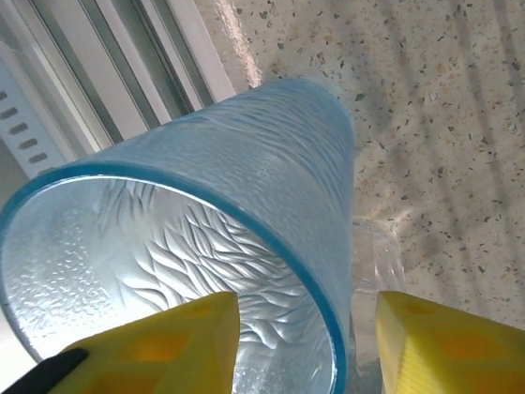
> In a y-up frame laid over the photo, is the y component of the offset vector from the aluminium rail at x=122, y=47 toward the blue cup at x=234, y=197 positive or negative?
Negative
> Pushed sideways the long way to the frame's border, which border does the aluminium rail at x=122, y=47 hit, right or left?
Right
> If the aluminium rail at x=122, y=47 tows the blue cup at x=234, y=197 behind it, which way is the pair heading in the image, left or right?
Left
